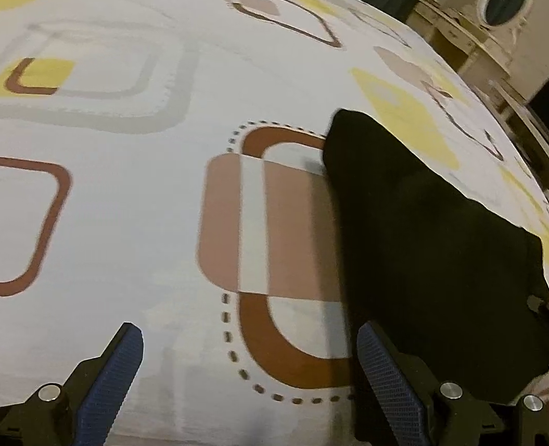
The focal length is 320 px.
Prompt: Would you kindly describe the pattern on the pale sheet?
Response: It has rounded outlines, blocks and dotted lines in brown, tan, grey and yellow.

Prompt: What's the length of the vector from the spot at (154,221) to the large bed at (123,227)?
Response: 20 mm

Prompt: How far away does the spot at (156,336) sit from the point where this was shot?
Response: 148 mm

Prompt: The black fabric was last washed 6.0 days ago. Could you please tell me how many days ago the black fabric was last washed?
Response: 6.0 days ago

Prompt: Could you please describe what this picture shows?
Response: A black piece of fabric lies on a pale sheet printed with brown, tan and yellow shapes, with two dark gripper fingers at the bottom edge.

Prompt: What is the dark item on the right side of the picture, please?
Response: A piece of black fabric

